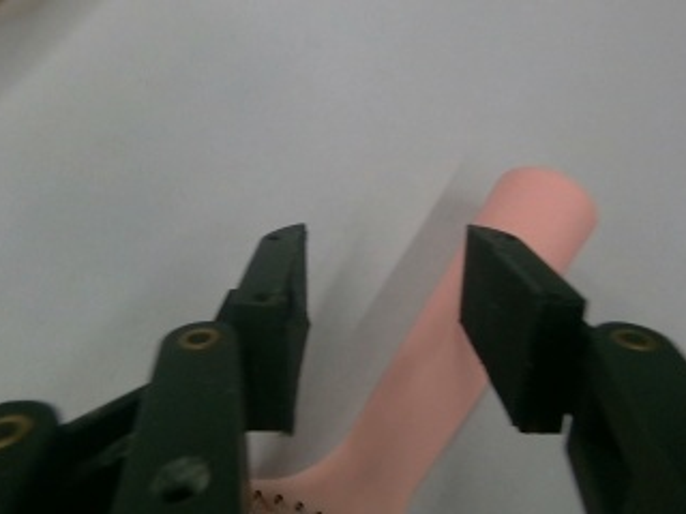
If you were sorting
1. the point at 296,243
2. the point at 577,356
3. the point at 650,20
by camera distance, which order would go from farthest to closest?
the point at 650,20, the point at 296,243, the point at 577,356

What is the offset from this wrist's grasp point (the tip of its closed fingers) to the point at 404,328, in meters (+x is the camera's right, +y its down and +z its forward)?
(0.010, 0.014, 0.029)

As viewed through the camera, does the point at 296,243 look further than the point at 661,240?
No

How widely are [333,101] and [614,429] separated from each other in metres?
0.132

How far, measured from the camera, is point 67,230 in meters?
0.140

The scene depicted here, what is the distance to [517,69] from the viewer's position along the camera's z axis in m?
0.173

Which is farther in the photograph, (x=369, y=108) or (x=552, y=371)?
(x=369, y=108)

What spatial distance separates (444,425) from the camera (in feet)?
0.394

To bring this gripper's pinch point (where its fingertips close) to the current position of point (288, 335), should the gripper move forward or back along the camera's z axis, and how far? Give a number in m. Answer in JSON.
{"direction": "back", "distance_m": 0.037}

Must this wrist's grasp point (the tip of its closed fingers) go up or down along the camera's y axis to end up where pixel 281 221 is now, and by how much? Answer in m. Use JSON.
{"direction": "up", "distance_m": 0.019}

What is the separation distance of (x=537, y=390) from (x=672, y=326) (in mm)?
108

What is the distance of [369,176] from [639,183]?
0.320 feet

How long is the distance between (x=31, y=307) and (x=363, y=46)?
13.8cm

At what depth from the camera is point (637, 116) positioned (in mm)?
173

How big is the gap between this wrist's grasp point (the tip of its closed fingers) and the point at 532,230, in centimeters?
4.2

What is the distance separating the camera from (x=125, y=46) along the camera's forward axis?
0.521 ft

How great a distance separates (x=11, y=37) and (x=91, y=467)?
16.0 cm

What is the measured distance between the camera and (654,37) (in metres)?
0.184

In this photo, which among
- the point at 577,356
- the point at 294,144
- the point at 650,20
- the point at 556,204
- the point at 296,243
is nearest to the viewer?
the point at 577,356

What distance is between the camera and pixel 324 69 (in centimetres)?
16.5

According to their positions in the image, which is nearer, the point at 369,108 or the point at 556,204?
the point at 556,204

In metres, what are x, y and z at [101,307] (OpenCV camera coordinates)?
(-0.071, 0.015, 0.135)

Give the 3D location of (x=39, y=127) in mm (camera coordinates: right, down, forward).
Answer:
(-98, -42, 148)

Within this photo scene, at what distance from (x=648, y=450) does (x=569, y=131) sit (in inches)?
5.59

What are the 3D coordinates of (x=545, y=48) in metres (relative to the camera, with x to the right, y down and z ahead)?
(0.077, -0.080, 0.177)

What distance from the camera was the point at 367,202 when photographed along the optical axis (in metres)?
0.153

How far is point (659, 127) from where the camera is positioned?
173mm
